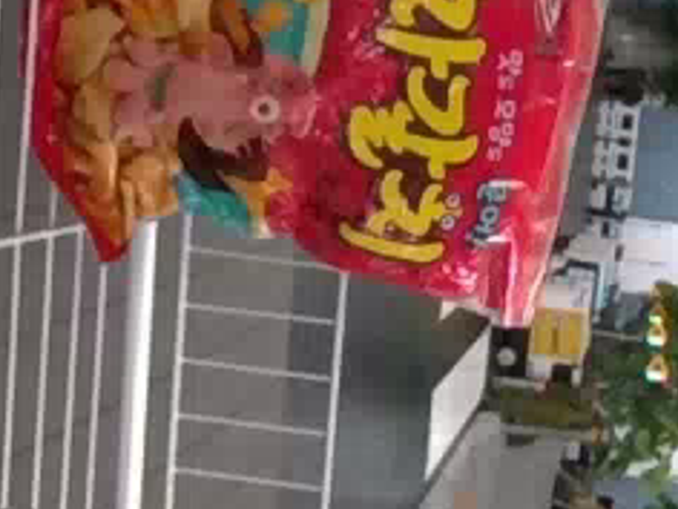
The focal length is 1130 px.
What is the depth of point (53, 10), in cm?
42.0
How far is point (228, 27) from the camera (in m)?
0.41
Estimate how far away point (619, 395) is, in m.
8.29
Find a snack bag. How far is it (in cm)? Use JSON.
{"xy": [351, 79], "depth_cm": 40.9}
